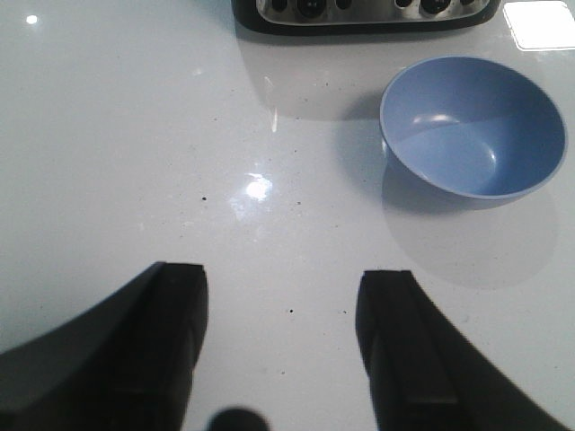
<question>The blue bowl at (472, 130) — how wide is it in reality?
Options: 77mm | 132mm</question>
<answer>132mm</answer>
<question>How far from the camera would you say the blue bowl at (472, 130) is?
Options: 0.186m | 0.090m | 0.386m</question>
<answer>0.386m</answer>
